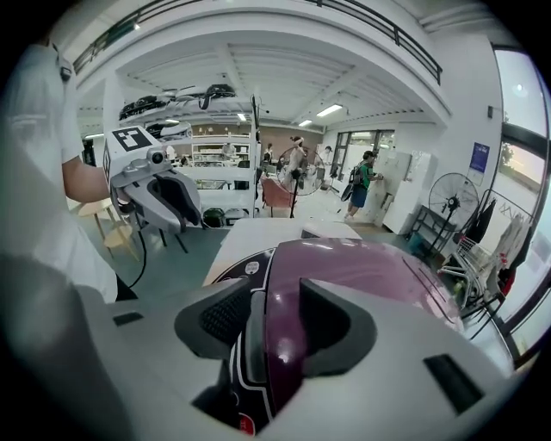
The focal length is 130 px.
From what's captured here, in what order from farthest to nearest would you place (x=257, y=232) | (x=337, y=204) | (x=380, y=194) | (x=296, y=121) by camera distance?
(x=296, y=121) → (x=337, y=204) → (x=380, y=194) → (x=257, y=232)

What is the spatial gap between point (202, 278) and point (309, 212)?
2.64 meters

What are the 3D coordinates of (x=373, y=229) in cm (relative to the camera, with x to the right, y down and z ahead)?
(211.4, 27.1, 246.8)

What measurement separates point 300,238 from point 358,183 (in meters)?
2.69

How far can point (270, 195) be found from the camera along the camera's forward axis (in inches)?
97.47

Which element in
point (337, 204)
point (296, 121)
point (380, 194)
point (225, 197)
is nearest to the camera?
point (225, 197)

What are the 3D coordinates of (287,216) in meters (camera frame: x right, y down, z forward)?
(0.236, -0.012, 2.834)

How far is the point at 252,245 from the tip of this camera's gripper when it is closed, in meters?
0.41

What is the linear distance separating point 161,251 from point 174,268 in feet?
1.38

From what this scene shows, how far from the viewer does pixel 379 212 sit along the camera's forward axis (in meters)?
2.62

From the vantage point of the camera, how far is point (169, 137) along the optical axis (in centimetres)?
112.5

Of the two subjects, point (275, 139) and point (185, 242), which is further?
point (275, 139)

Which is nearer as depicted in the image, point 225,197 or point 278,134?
point 225,197

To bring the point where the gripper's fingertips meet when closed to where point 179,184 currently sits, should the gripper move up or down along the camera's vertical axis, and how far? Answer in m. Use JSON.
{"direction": "up", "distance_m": 0.103}

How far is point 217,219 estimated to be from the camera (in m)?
1.89

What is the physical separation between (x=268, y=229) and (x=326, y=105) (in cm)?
427.3

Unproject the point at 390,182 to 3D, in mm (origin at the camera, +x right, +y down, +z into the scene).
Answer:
(2499, -767, 2277)

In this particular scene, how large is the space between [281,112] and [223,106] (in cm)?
409.8

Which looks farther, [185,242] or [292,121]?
[292,121]

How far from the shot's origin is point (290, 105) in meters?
3.45

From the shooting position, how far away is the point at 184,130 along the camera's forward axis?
48.64 inches

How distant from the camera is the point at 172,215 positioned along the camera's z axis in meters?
0.14

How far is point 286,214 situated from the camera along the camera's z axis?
2915mm

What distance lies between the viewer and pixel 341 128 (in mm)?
4538

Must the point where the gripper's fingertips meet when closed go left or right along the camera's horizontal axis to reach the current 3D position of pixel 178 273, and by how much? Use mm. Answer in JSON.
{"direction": "left", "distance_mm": 1023}

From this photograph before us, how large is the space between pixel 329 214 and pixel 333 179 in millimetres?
2952

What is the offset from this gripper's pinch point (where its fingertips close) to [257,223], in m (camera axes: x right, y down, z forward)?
(-0.086, -0.021, 0.544)
